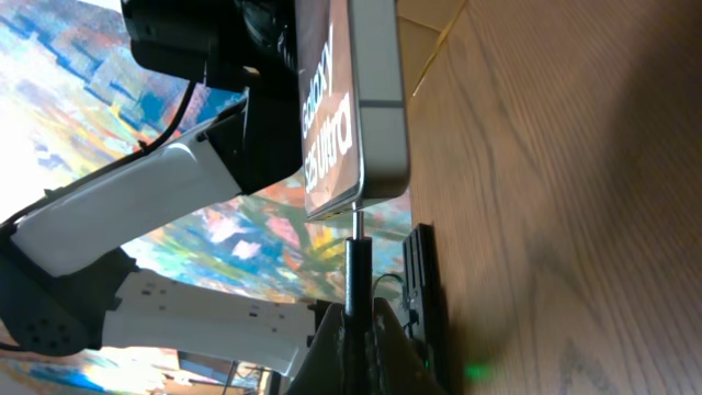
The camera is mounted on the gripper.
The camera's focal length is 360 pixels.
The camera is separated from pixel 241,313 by 0.36 m.
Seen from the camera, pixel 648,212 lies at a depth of 0.24 m.
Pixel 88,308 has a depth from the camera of 0.30 m.
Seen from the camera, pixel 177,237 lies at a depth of 1.33 m.
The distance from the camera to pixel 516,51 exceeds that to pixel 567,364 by 0.17 m.
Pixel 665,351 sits 0.21 m from the camera.
